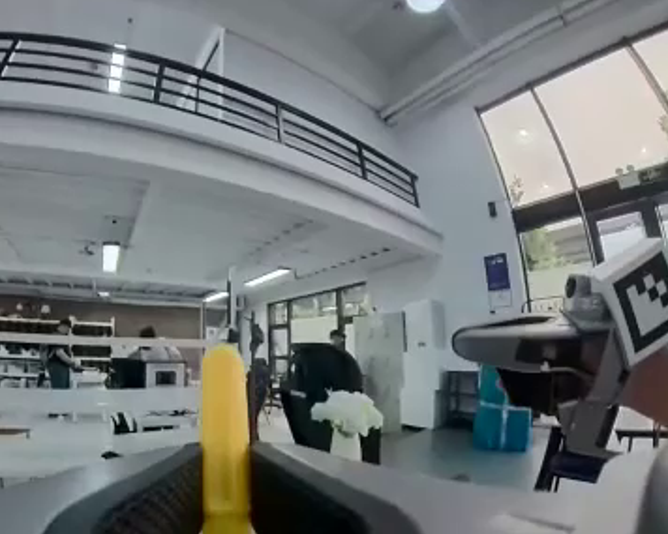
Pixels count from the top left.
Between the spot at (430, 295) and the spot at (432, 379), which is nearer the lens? The spot at (432, 379).
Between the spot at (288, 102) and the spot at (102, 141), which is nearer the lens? The spot at (102, 141).
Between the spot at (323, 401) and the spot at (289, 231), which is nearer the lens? The spot at (323, 401).
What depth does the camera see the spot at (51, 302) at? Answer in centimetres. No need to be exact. 399 centimeters.
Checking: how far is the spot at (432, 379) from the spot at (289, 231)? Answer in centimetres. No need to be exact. 282 centimeters.
